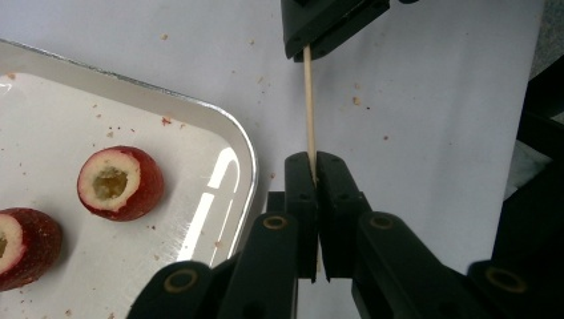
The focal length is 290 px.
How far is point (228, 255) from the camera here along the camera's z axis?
0.410 ft

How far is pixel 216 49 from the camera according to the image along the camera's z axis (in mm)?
146

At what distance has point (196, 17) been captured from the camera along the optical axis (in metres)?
0.149

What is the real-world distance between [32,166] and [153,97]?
0.066 meters

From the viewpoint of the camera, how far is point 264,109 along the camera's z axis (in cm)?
14.1

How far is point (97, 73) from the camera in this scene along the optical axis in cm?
12.4

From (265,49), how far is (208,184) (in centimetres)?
7.3

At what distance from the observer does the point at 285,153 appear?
5.44 inches

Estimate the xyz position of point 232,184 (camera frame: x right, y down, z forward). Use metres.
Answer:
(-0.023, 0.011, 0.132)

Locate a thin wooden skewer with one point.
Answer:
(309, 113)

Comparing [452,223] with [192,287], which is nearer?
[192,287]

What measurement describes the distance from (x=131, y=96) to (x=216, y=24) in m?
0.056

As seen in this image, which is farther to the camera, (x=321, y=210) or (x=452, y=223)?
(x=452, y=223)

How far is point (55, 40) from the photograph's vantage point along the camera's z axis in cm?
14.5

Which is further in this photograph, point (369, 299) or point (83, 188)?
point (83, 188)

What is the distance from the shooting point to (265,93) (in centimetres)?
14.3

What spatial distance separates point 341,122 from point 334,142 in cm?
1.1

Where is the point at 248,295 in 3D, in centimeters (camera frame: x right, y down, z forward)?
(-0.6, 2.3, 4.9)
